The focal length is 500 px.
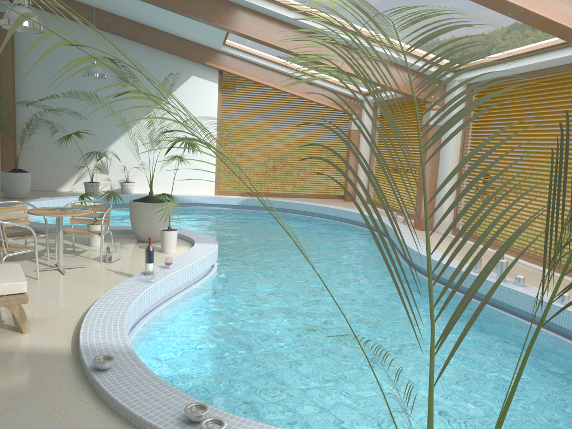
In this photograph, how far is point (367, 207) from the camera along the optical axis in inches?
43.6

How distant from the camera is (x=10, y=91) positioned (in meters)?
13.0

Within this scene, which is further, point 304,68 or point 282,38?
point 304,68

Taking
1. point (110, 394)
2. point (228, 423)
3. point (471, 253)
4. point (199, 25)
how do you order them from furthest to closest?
point (199, 25) > point (110, 394) > point (228, 423) > point (471, 253)

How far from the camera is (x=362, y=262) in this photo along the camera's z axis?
8.37 meters

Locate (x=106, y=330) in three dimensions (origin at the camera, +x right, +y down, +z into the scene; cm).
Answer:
(-144, 94, 400)

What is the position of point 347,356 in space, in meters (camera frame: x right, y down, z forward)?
(0.56, 1.31, 4.55)

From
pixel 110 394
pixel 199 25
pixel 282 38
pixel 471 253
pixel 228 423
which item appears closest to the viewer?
pixel 471 253

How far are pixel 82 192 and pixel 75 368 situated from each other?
37.0 feet

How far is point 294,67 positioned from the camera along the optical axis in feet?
45.6

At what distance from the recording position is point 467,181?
32.9 feet

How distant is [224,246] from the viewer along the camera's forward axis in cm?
907

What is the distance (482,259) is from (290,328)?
13.6ft

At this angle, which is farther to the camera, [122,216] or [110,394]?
[122,216]

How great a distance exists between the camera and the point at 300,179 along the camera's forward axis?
21889 millimetres

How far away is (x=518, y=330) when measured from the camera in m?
5.47

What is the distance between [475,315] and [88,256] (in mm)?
6450

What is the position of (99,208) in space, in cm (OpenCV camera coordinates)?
(-254, -8, 675)

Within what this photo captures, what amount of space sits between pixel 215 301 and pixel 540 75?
604 cm

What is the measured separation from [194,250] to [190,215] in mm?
5614

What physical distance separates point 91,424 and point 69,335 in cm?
140

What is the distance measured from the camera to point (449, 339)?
201 inches

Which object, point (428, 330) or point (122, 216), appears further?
point (122, 216)
